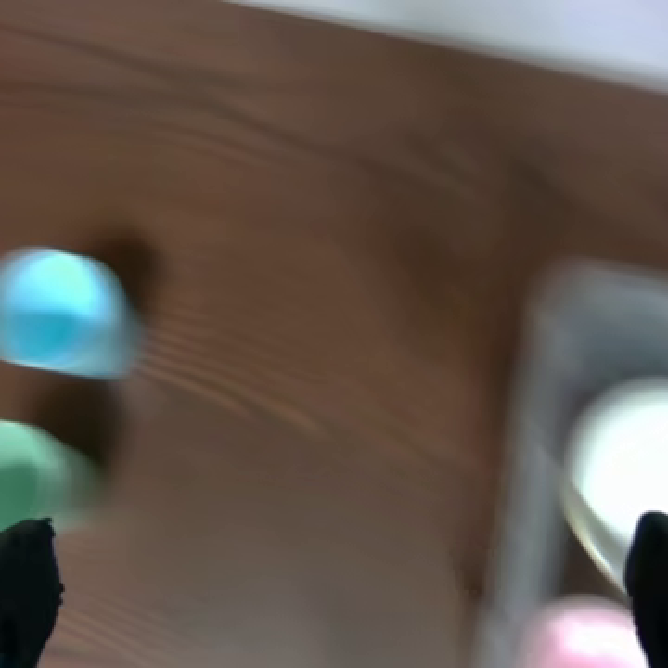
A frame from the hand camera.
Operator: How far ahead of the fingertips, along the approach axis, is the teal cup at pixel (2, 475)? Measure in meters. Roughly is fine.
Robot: approx. 0.24 m
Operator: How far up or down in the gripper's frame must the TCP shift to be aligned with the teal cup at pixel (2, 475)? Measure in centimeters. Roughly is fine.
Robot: down: 18 cm
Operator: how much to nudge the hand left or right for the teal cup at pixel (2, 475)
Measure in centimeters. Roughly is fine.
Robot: left: 21 cm
